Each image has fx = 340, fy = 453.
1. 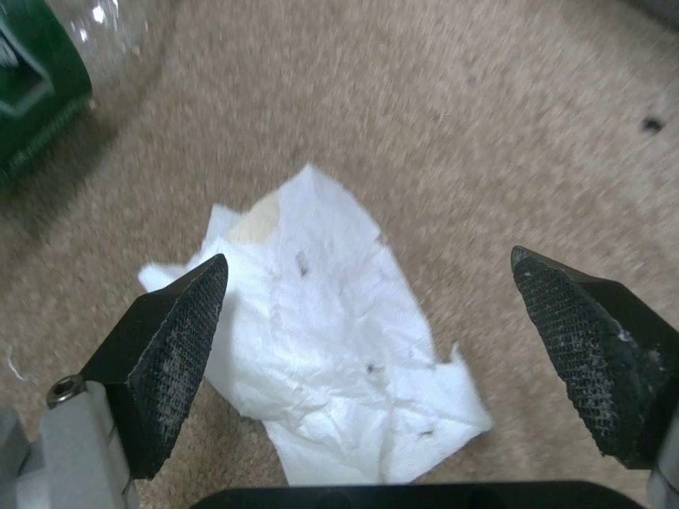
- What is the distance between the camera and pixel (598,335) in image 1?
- 8.5 centimetres
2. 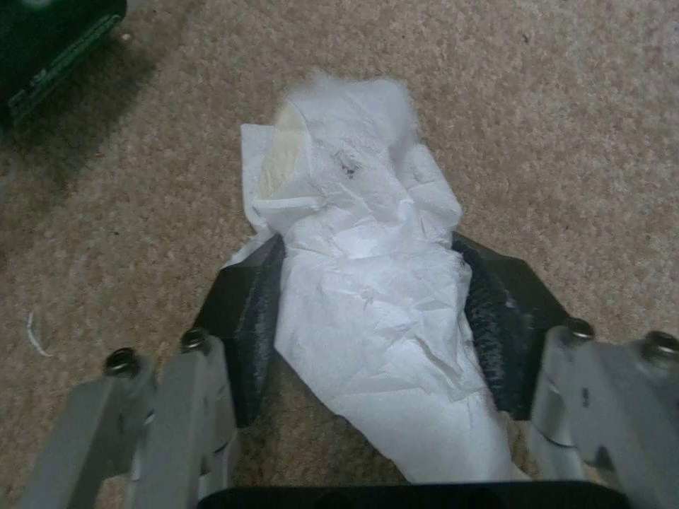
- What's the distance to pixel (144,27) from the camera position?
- 19.8 centimetres
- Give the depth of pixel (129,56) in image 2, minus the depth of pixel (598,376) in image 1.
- 10.4 centimetres
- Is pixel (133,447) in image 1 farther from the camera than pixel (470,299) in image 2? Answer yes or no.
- no
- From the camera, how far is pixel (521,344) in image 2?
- 9.6 centimetres
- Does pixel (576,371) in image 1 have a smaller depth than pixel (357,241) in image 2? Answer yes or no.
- yes
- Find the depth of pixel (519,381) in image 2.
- 9.7 centimetres
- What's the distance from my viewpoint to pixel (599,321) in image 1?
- 8.4 centimetres
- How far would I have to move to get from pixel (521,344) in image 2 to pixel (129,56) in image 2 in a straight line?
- 21.8 centimetres
